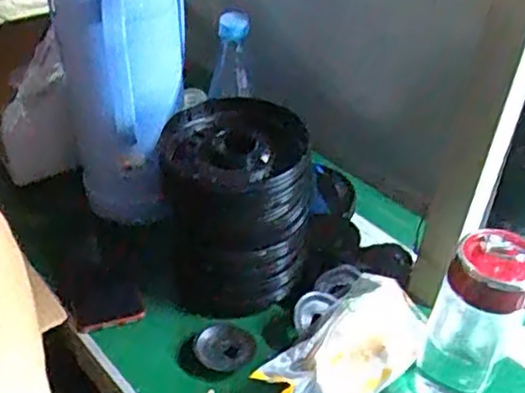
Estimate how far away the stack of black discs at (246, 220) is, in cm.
68.1
